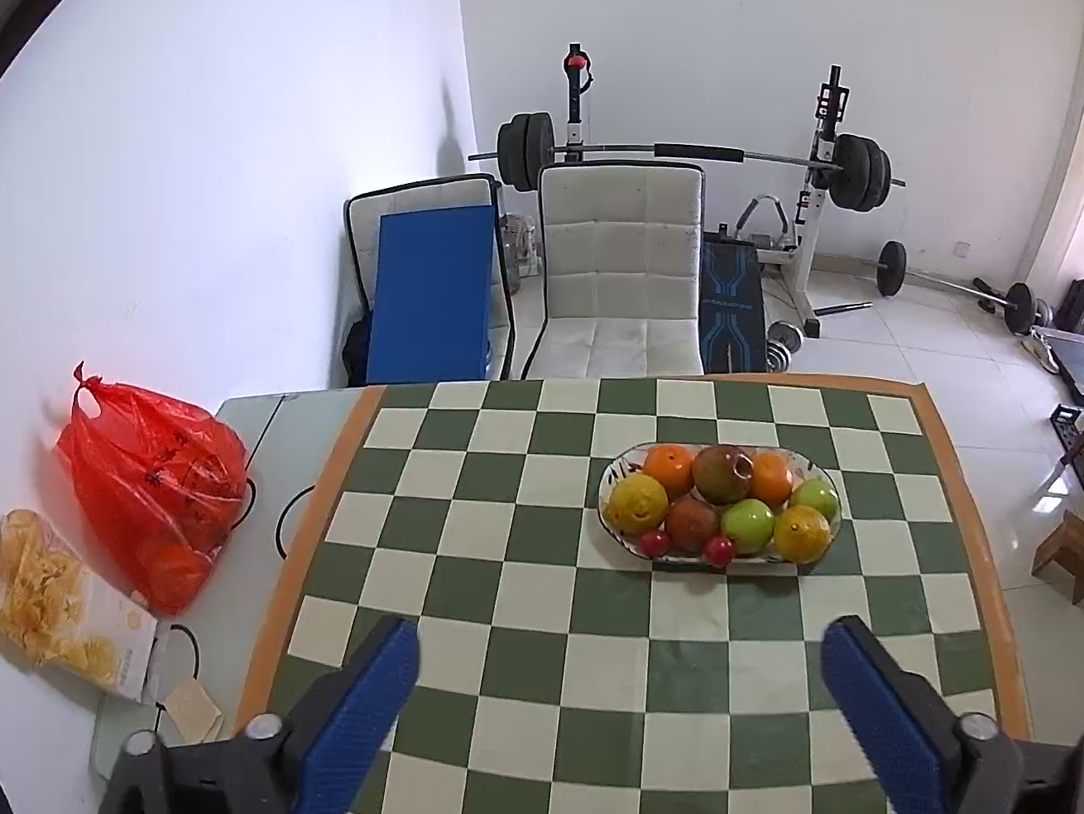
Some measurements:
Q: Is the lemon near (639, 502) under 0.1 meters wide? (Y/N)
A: Y
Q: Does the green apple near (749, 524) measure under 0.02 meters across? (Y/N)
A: N
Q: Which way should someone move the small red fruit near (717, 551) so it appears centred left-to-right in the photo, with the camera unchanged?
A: left
